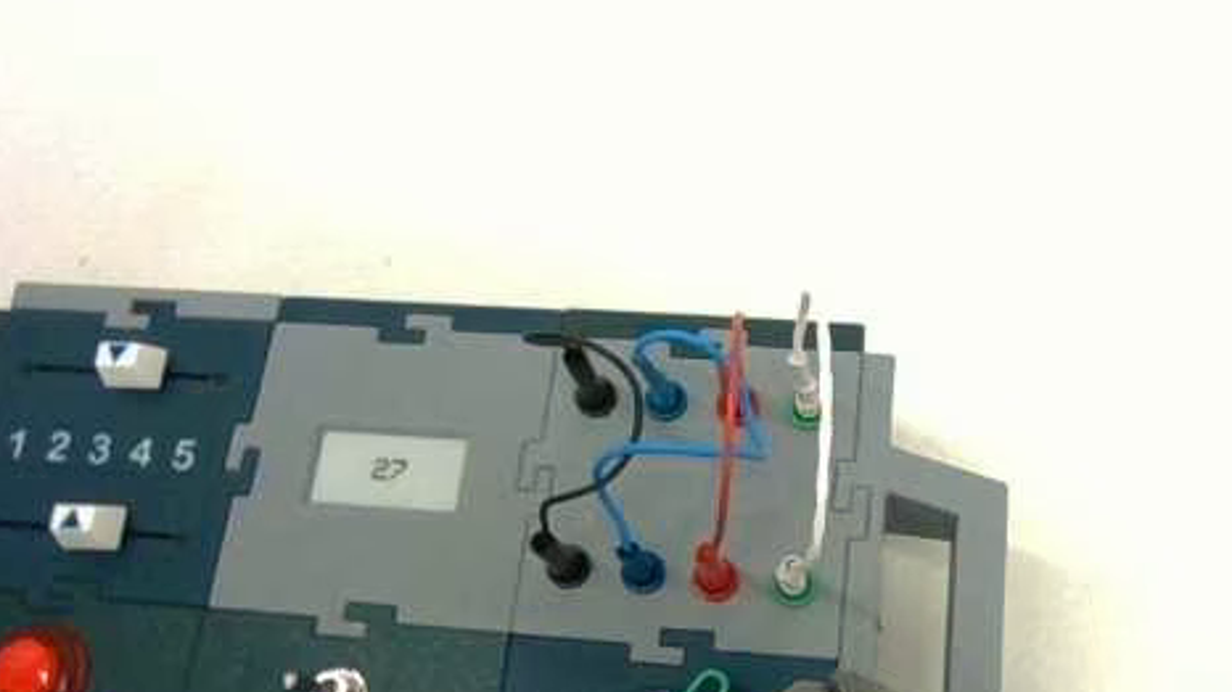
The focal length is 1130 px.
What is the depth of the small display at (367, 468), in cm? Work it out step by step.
Actual size: about 4.8 cm
Opposite edges: (315, 465), (460, 476)
Size in pixels = sqrt((460 - 315)^2 + (476 - 465)^2) = 145 px
Depth = focal length * actual size / size in pixels = 1130 * 4.8 / 145 = 37.4 cm
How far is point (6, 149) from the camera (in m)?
0.513
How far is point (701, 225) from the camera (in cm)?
46.4
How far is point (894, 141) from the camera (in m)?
0.469
